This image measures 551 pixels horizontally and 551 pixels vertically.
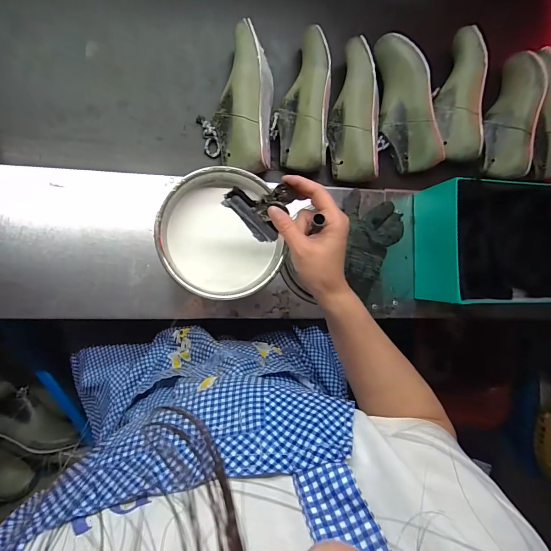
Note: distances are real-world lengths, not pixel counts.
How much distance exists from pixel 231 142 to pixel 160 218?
0.198 m

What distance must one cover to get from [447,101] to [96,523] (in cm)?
76.2

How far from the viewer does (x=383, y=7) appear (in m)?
0.663

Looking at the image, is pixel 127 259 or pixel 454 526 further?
pixel 127 259

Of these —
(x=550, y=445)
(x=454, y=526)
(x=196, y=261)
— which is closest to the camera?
(x=454, y=526)

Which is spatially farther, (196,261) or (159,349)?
(159,349)

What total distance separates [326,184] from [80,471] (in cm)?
53.1

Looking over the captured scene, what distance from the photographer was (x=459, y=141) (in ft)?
2.038

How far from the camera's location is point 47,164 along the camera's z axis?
518mm

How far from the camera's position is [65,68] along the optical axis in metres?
0.530

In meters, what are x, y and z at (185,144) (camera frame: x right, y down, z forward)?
(-0.156, -0.225, 0.568)

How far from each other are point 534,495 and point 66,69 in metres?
1.434

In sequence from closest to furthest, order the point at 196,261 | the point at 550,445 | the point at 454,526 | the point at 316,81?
the point at 454,526, the point at 196,261, the point at 316,81, the point at 550,445

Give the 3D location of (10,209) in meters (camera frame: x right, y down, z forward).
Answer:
(-0.388, -0.096, 0.474)

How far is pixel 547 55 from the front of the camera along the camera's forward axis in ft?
2.025

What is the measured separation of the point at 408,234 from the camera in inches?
24.33

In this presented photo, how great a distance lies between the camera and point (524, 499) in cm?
94.0

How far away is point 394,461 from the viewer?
0.774ft

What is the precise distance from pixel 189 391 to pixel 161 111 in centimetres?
45.8

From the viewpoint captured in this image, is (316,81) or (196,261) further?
(316,81)

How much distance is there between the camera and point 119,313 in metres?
0.510

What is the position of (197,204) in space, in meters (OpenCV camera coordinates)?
(-0.110, -0.100, 0.468)

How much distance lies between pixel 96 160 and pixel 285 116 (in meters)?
0.320
